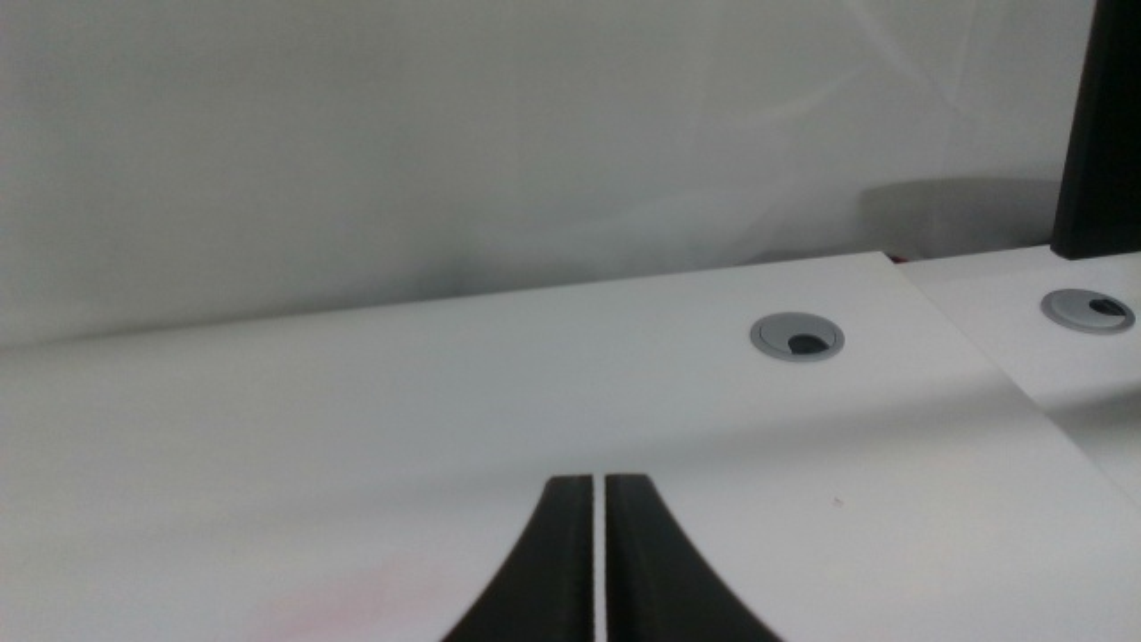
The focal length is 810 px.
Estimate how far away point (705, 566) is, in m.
0.090
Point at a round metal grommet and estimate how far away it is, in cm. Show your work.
Position in the image: (790, 336)
Edges: (751, 337), (844, 337)
Span in the image = 844 − 751 = 93 px
Physical span ≈ 5.9 cm
Depth = focal length × physical span ÷ span in the image = 810 × 5.9 ÷ 93 = 51.4 cm
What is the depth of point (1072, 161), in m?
0.374
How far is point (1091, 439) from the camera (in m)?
0.440
